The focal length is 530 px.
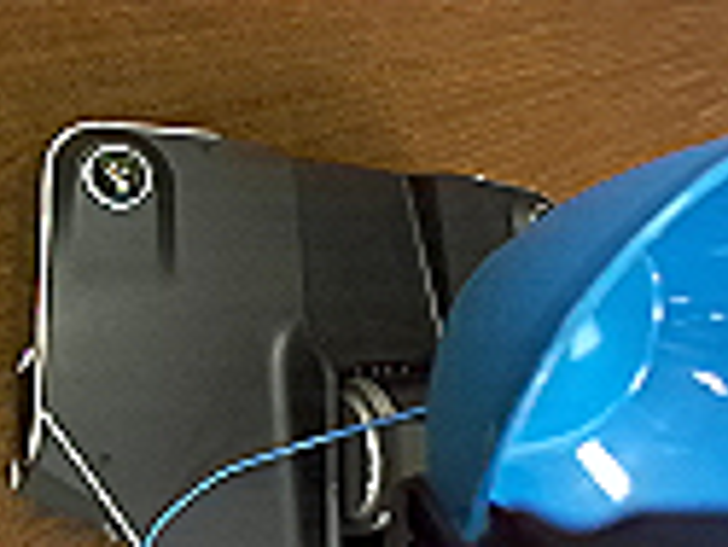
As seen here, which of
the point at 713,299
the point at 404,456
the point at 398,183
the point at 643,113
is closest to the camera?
the point at 713,299

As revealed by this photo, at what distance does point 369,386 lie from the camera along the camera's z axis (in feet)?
1.47

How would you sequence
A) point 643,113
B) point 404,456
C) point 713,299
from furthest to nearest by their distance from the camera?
point 643,113, point 404,456, point 713,299

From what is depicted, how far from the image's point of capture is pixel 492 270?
0.16 m

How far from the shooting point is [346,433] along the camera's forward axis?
413 millimetres

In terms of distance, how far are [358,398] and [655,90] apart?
1086 mm

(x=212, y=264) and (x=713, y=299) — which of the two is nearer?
(x=713, y=299)

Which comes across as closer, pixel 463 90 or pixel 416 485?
pixel 416 485

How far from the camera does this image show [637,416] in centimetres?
19.3

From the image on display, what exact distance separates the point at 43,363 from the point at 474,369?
0.38 meters

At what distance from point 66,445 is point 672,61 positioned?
134.9 centimetres

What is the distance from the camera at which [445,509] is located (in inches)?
5.19

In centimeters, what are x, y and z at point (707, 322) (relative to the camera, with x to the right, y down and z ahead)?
(11.7, 1.7, 18.5)

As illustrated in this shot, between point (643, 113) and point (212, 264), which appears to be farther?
point (643, 113)

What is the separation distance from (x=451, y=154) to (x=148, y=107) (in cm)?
52.2

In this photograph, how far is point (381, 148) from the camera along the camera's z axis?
90.7 cm

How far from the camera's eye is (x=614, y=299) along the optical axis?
182 mm

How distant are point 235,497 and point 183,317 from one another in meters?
0.16

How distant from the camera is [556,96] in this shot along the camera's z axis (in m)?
1.05

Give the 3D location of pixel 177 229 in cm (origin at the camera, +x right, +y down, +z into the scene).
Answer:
(-17.1, -4.0, 47.7)

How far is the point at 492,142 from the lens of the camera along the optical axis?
1.00m

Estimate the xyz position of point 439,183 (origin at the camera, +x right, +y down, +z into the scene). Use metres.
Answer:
(0.094, -0.113, 0.666)

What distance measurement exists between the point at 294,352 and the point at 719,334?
1.177 ft
